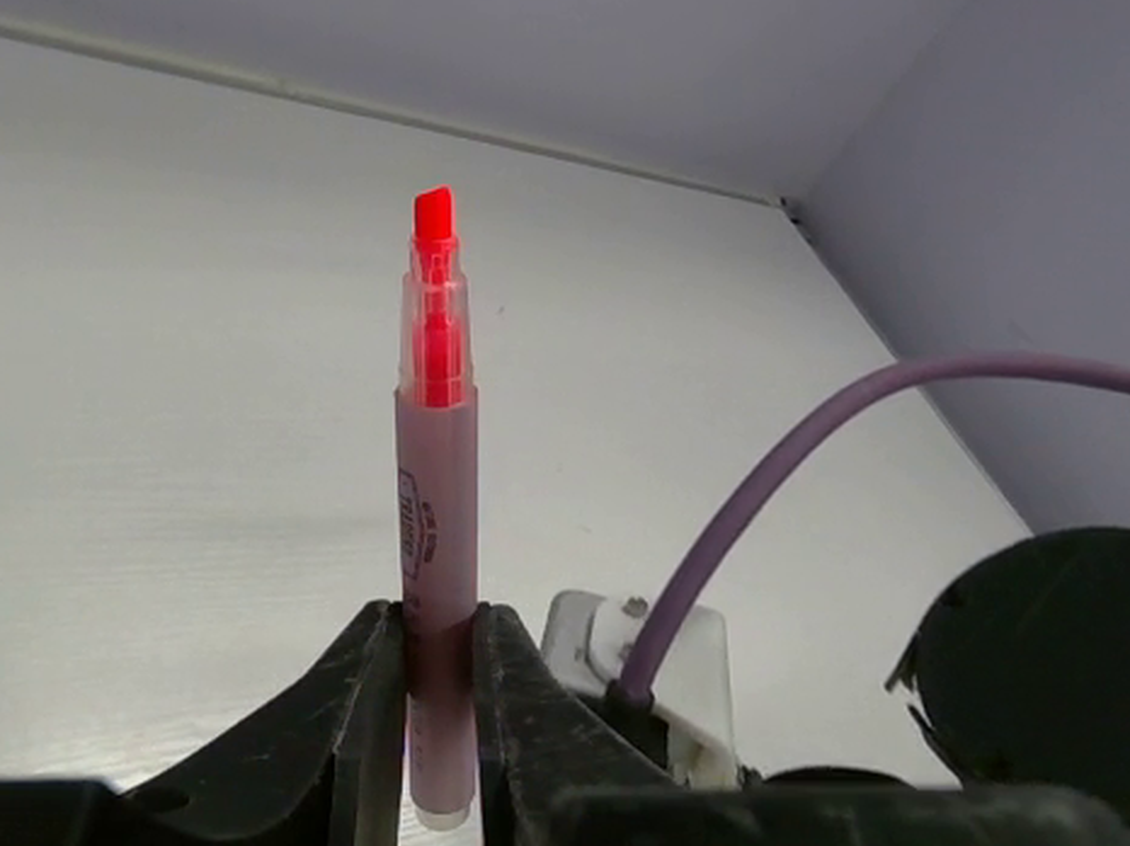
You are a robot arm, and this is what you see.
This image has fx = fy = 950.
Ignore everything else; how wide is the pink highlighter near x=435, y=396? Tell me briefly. Somewhere near 0.4 inches.
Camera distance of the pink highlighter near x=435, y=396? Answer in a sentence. Its depth is about 4.8 inches.
